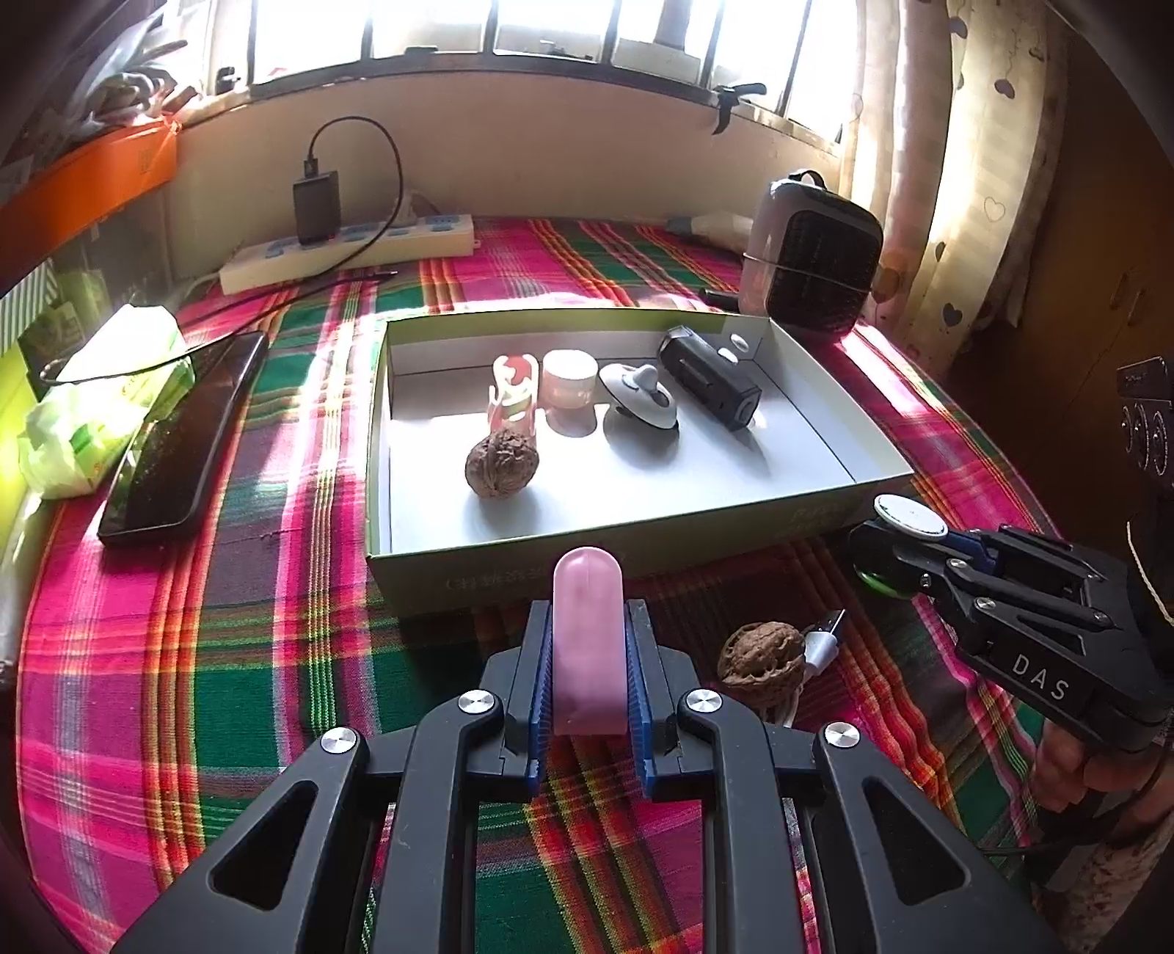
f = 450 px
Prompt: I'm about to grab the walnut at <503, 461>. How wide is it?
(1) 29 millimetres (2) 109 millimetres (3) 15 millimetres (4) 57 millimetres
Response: (1)

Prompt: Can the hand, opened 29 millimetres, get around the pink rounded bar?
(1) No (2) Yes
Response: (2)

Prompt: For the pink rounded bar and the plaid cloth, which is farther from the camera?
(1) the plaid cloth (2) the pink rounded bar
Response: (1)

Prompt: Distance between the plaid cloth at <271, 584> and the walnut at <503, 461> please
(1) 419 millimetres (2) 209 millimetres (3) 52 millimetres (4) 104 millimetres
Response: (4)

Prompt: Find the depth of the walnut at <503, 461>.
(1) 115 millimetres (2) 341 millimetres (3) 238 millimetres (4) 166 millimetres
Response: (4)

